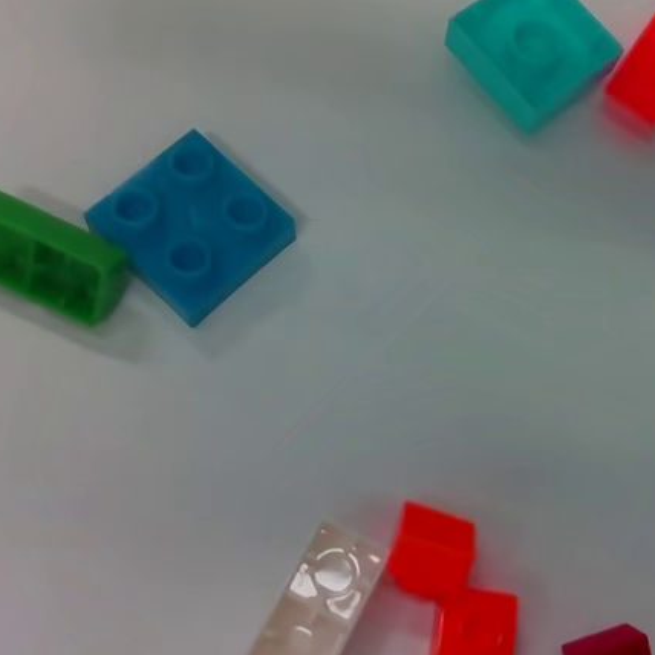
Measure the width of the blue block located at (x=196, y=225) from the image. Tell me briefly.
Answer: Around 31 mm across.
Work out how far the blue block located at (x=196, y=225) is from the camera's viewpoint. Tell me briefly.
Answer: Estimated at 195 mm.
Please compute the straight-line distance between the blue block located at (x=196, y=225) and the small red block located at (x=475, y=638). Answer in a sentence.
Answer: That's roughly 101 mm.
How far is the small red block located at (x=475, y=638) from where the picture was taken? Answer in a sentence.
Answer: It's about 178 mm away.
